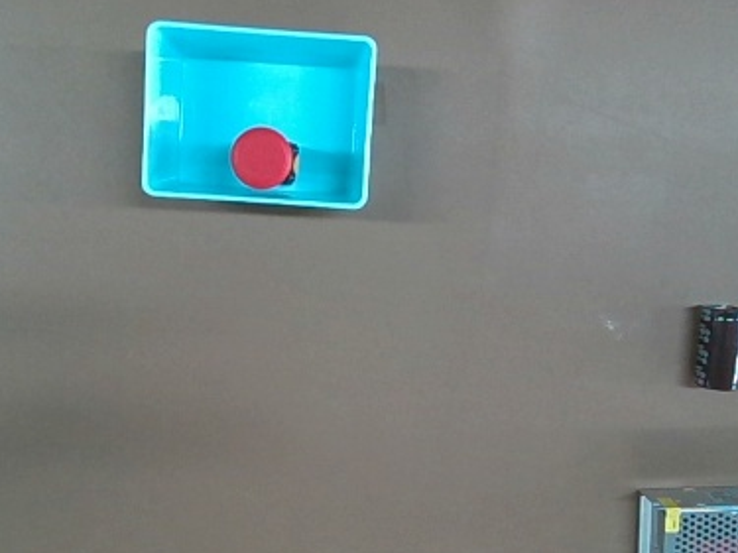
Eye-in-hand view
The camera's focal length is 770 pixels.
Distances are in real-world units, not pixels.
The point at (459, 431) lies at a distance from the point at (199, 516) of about 21.1 centimetres.
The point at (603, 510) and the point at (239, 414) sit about 29.5 centimetres from each other.
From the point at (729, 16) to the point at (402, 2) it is 23.9 centimetres.
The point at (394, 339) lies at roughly 57.5 centimetres from the camera.
